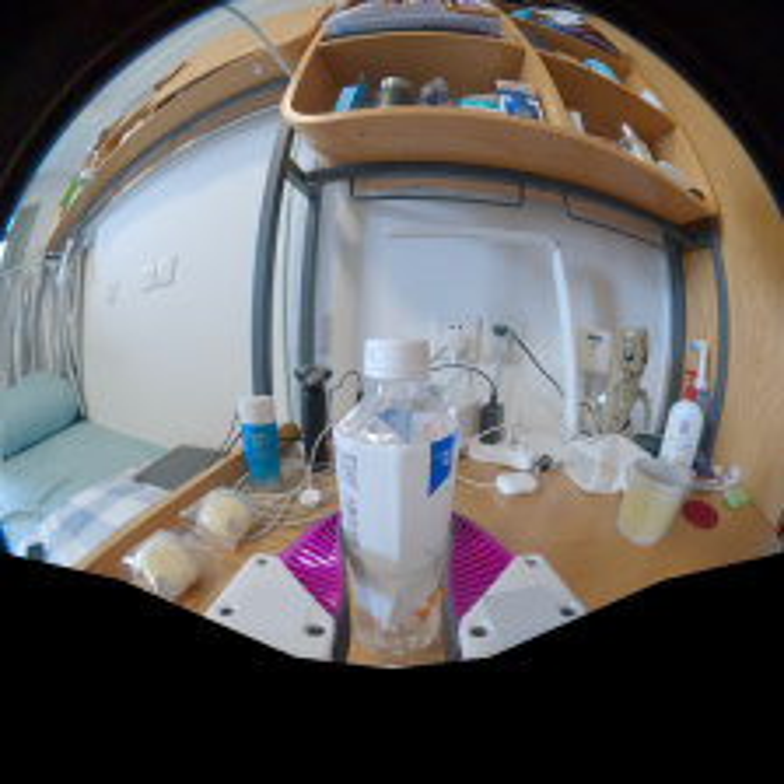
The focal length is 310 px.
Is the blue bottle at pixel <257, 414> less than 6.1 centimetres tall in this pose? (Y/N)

N

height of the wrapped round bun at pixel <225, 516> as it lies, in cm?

4.9

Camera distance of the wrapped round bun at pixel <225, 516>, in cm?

24.9

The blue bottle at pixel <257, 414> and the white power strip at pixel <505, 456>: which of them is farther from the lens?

white power strip

